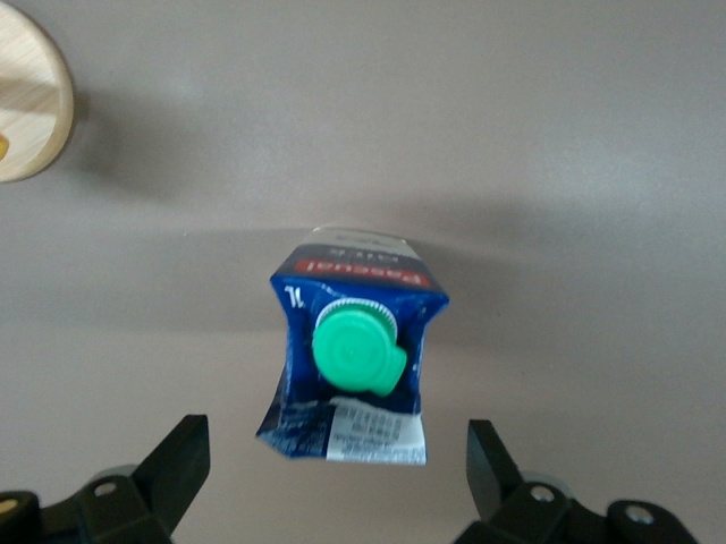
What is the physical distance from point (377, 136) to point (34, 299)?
0.309 meters

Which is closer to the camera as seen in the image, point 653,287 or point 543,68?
point 543,68

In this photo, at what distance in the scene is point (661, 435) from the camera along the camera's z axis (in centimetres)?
39.7

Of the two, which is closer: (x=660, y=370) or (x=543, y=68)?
(x=543, y=68)

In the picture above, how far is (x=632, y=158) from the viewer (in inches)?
13.72

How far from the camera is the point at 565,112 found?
0.341 meters

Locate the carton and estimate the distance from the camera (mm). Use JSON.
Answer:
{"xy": [352, 340], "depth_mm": 159}

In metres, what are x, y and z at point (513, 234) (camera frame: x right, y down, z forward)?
(0.120, -0.035, 0.358)

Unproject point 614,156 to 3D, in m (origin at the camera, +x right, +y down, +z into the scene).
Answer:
(0.198, -0.096, 0.348)

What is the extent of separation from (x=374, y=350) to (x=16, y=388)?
0.377 meters

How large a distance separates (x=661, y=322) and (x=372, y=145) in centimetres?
28.9

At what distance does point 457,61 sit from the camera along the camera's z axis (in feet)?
1.087

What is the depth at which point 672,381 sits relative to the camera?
1.268ft

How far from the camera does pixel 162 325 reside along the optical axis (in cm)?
36.6

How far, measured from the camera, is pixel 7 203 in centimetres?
34.3

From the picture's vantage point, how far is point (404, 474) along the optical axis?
398 mm

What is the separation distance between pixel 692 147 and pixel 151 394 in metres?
0.492

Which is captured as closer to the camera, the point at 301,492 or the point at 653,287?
the point at 653,287
